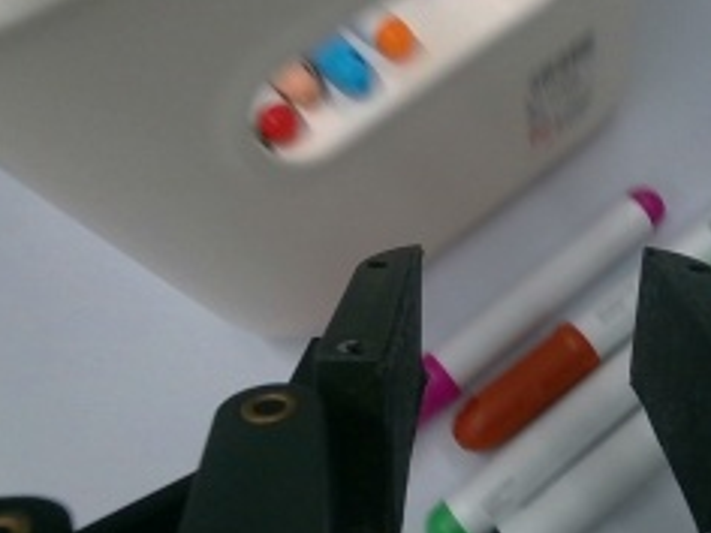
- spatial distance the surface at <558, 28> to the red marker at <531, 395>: 4 inches
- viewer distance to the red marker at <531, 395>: 7 inches
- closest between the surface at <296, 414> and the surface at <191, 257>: The surface at <296, 414>
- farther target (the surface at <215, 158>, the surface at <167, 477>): The surface at <167, 477>
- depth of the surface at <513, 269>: 9 inches
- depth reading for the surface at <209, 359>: 9 inches
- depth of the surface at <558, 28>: 6 inches
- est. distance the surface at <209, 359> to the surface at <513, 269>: 4 inches
